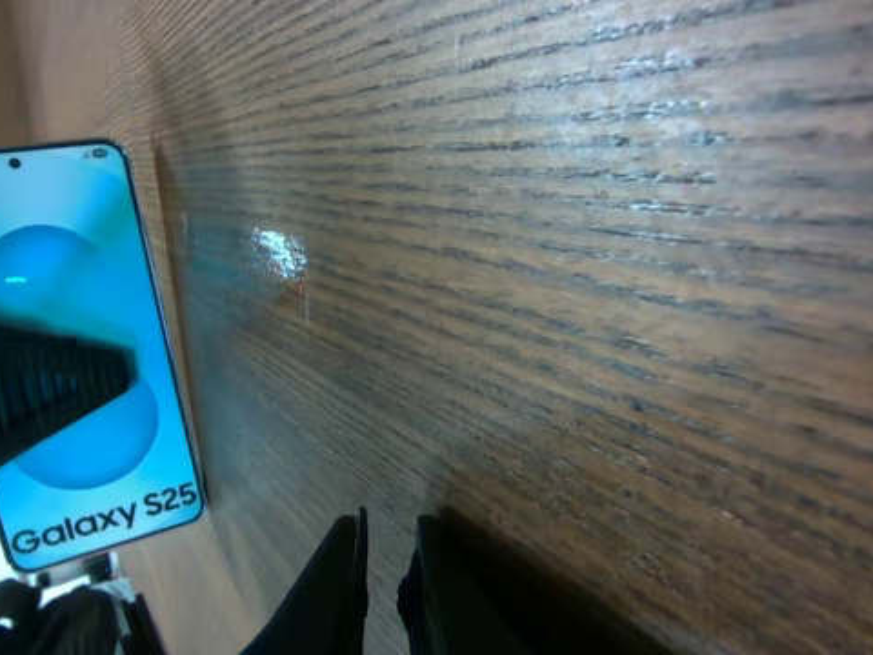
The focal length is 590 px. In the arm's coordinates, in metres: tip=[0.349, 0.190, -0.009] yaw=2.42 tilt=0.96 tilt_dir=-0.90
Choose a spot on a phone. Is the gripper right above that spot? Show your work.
Phone: pixel (22, 221)
Spot straight below the gripper: (417, 530)
Error right in the image ~ -0.150 m
Error up in the image ~ 0.040 m
Image right, in the arm's axes = (cos(yaw), sin(yaw)) = (cos(2.42), sin(2.42)) = (-0.751, 0.661)
Image up, in the arm's axes = (-sin(yaw), cos(yaw)) = (-0.661, -0.751)
Move = error right * image right + error up * image up = -0.150 * (-0.751, 0.661) + 0.040 * (-0.661, -0.751) = (0.086, -0.129) m
Goal = tip + move = (0.349, 0.190) + (0.086, -0.129) = (0.435, 0.061) m
Length of the move = sqrt(0.086**2 + (-0.129)**2) = 0.155 m
Lined up (within 0.02 m)? 0.155 >= 0.02, so no
